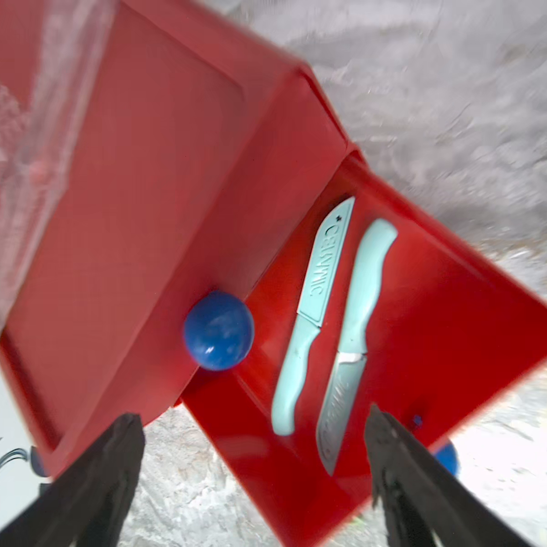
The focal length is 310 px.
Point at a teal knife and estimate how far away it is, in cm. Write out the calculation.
Location: (333, 226)
Endpoints: (279, 435), (338, 204)
Span in the image = sqrt((338 - 279)^2 + (435 - 204)^2) = 238 px
Real span ≈ 16.9 cm
Distance = focal length * real span / span in the image = 310 * 16.9 / 238 = 22.0 cm
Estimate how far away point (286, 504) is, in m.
0.198
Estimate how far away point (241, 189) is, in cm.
10.0
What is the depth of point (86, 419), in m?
0.125
